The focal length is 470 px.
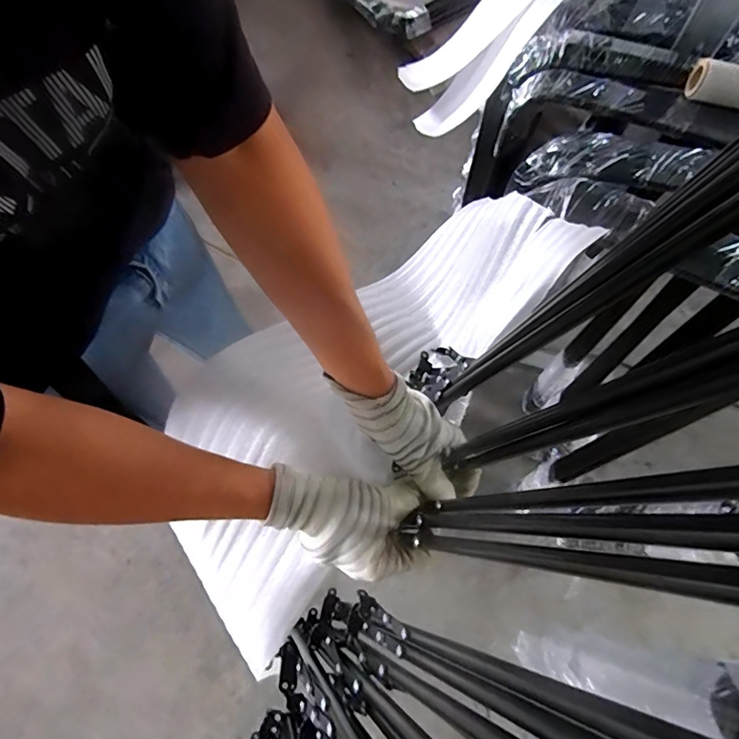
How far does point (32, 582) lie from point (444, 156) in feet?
5.39

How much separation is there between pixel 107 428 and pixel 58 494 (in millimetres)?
47

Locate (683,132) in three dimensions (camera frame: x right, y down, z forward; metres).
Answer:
(0.344, -0.260, 0.518)

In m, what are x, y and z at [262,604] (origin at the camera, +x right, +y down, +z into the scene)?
(-0.105, 0.230, 0.463)

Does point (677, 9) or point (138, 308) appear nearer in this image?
point (138, 308)

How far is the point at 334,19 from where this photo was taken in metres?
1.78

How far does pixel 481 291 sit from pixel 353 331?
0.669 feet

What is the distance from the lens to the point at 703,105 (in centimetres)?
52.7

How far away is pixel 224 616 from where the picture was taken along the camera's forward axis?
1.699ft

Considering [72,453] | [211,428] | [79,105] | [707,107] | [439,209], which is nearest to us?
[79,105]

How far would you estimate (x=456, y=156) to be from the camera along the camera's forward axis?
5.032ft

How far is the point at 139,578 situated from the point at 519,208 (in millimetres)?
1154

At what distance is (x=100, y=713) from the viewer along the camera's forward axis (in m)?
1.01

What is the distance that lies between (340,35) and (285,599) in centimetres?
199.7

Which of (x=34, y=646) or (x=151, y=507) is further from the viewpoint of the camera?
(x=34, y=646)

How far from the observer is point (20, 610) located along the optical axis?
1078 millimetres

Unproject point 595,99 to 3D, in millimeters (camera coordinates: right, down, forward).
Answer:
(252, -302, 529)

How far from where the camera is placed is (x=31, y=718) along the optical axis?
39.58 inches

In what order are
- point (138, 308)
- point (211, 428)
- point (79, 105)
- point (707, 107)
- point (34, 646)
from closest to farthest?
point (79, 105)
point (211, 428)
point (138, 308)
point (707, 107)
point (34, 646)

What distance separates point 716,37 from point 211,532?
2.619ft

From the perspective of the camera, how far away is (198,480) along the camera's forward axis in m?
0.31

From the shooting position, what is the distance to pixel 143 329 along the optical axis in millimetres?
547

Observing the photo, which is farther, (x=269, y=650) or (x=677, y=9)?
(x=677, y=9)
